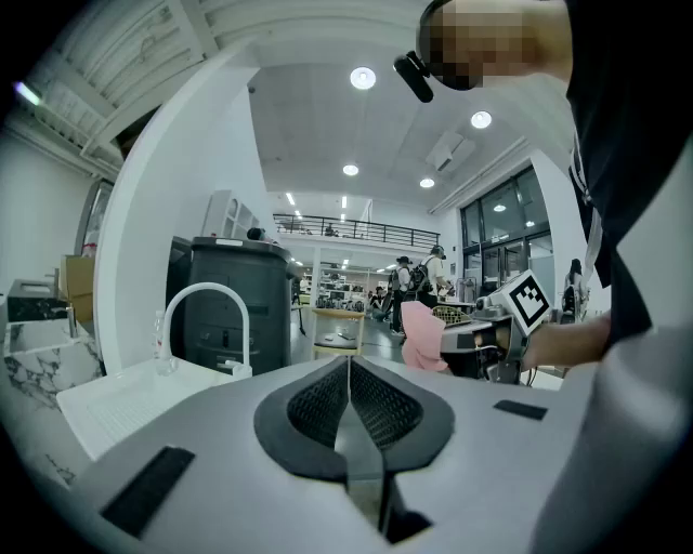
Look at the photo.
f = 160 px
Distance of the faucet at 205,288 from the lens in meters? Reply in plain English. The camera's distance to the faucet at 205,288 comes out to 0.31 meters.
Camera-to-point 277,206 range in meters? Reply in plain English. From the look of it, point 277,206 is 5.89 meters from the camera.
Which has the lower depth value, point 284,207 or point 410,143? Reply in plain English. Of the two, point 284,207 and point 410,143, the one nearest the camera is point 410,143.
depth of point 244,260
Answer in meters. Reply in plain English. In camera coordinates, point 244,260 has a depth of 0.72 meters.
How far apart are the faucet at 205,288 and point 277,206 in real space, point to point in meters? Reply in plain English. Point 277,206 lies at a distance from the faucet at 205,288 of about 6.73 meters.
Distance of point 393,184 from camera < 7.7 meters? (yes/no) yes
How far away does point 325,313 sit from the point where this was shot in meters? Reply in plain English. Relative to the camera, point 325,313 sits at a depth of 1.12 meters.
